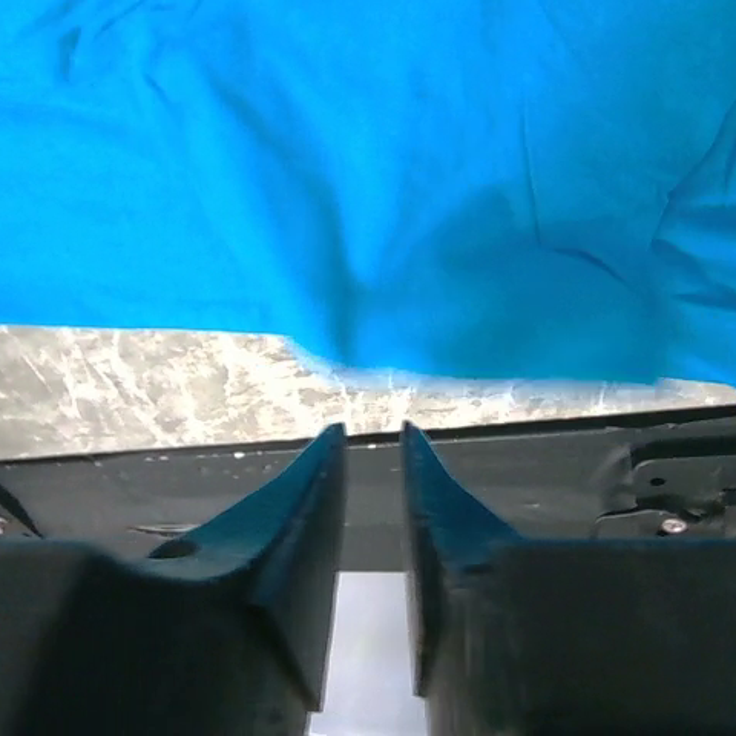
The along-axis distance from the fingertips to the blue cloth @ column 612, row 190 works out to 7.7 centimeters.
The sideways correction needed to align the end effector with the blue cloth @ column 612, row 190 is 7.1 centimeters right.
